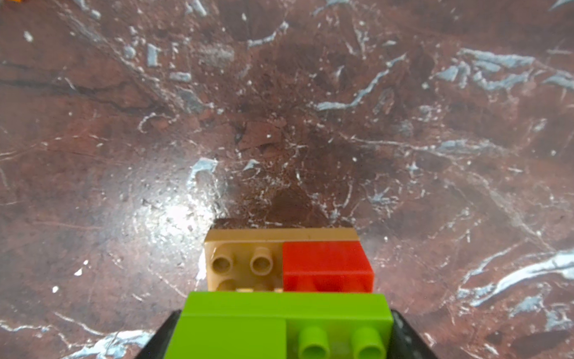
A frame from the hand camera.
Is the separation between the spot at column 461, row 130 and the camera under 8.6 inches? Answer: Yes.
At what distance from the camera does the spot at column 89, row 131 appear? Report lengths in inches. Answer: 4.3 inches.
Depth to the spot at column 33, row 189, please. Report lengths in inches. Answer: 4.6 inches.
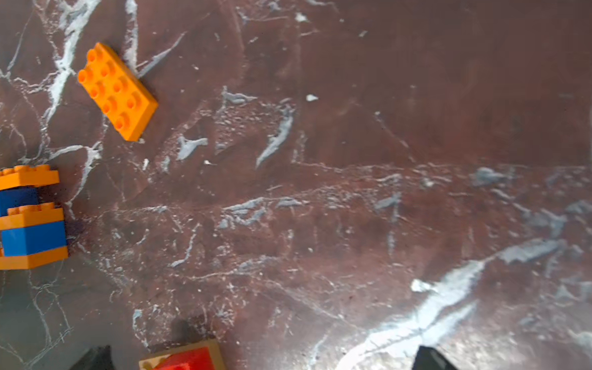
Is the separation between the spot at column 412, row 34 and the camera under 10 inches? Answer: Yes.
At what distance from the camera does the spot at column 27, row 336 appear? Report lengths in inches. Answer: 11.5 inches.
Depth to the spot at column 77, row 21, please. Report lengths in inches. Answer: 9.5 inches.
